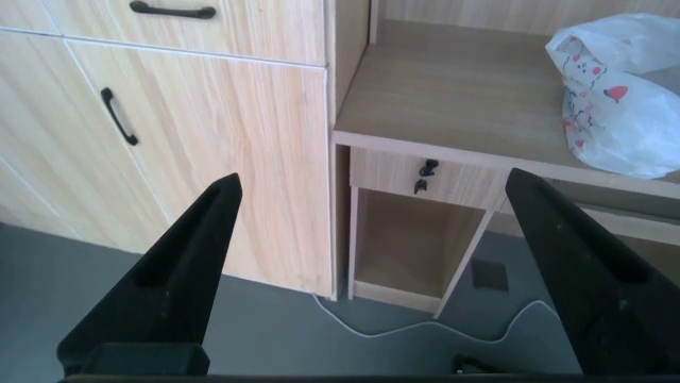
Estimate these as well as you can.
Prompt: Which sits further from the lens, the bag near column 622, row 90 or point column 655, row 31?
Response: point column 655, row 31

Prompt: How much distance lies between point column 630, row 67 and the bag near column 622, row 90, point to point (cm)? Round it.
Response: 21cm

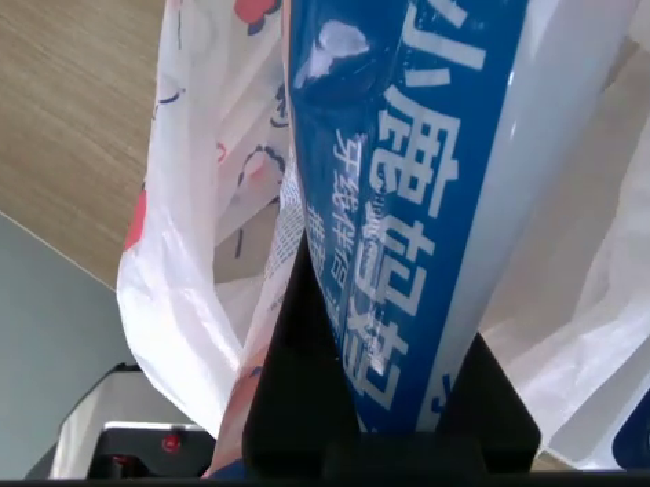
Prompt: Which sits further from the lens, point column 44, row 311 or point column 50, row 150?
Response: point column 44, row 311

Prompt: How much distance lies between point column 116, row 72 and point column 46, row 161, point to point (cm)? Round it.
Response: 7cm

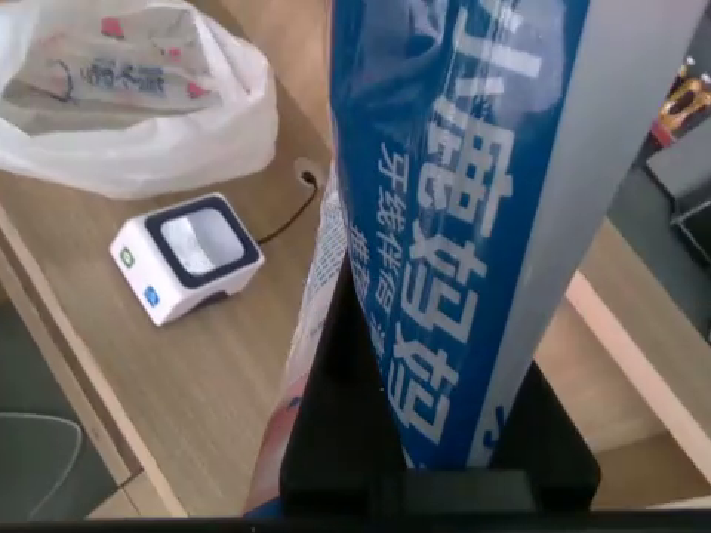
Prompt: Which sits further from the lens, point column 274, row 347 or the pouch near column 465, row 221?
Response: point column 274, row 347

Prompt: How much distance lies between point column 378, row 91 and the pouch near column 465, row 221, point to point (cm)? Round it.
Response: 2cm

